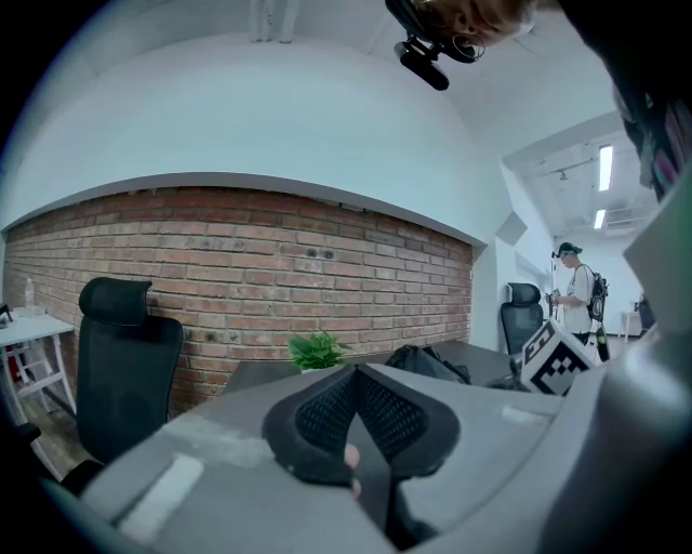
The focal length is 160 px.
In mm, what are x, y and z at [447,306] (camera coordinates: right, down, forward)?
(598, 177, 896)

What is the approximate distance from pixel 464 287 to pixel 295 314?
105.7 cm

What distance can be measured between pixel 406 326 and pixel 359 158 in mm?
798

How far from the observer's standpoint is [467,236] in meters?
0.844

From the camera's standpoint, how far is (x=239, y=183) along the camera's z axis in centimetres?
47.8

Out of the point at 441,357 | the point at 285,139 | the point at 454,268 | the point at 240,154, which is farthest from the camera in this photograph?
the point at 454,268

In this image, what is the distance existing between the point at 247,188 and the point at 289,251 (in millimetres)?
323

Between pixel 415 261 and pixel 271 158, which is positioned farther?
pixel 415 261

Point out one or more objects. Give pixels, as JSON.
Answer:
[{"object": "person", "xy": [573, 287]}]

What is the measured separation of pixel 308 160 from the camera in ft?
1.652

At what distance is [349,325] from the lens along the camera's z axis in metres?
0.679

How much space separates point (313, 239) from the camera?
2.106 ft

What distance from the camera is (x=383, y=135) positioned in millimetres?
621

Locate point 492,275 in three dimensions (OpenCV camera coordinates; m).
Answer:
(0.947, -0.016, 0.869)

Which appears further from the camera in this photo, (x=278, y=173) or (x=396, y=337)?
(x=396, y=337)

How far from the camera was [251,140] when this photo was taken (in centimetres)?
42.9

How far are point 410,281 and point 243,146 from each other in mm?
922

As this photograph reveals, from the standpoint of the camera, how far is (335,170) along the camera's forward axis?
0.538 meters
